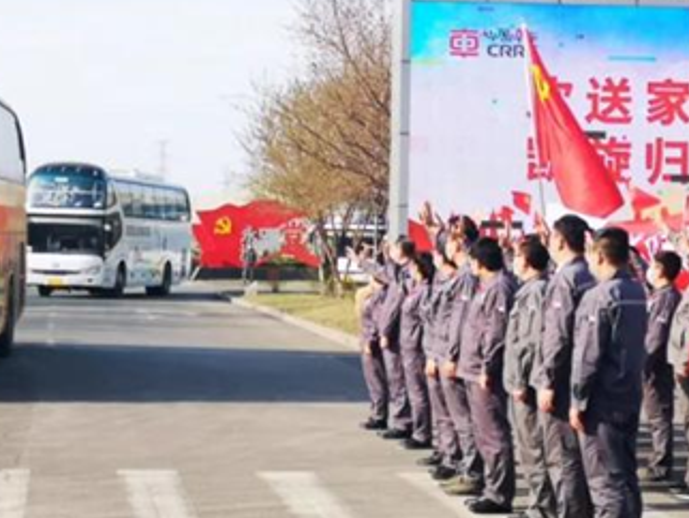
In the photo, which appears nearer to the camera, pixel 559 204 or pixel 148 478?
pixel 148 478

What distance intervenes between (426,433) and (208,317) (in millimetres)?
28514

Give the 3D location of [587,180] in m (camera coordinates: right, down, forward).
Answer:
(2.36, -0.76, 19.49)

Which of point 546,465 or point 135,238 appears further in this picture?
point 135,238

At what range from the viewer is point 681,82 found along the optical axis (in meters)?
24.0

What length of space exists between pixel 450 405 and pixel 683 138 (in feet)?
32.3

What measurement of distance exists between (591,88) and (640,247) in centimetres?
204

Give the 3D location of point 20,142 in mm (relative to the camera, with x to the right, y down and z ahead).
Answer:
(-5099, -1835, 31119)

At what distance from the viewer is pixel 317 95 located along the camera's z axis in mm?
43587

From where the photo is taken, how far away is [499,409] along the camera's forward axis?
13725mm

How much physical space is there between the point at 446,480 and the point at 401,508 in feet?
5.42

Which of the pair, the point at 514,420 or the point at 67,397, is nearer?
the point at 514,420

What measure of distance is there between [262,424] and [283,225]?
5767 centimetres

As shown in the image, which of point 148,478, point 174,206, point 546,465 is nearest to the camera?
point 546,465

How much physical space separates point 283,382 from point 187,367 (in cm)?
239

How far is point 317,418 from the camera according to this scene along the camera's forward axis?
789 inches

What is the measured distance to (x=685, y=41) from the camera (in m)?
24.0

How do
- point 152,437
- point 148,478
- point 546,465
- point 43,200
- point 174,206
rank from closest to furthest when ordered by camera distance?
1. point 546,465
2. point 148,478
3. point 152,437
4. point 43,200
5. point 174,206

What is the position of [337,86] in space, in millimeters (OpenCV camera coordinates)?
(-156, -3586, 41449)

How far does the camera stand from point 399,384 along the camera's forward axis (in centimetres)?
1829

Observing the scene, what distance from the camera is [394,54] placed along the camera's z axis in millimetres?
23630

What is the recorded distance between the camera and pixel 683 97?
78.3 ft

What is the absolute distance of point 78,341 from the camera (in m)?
33.1
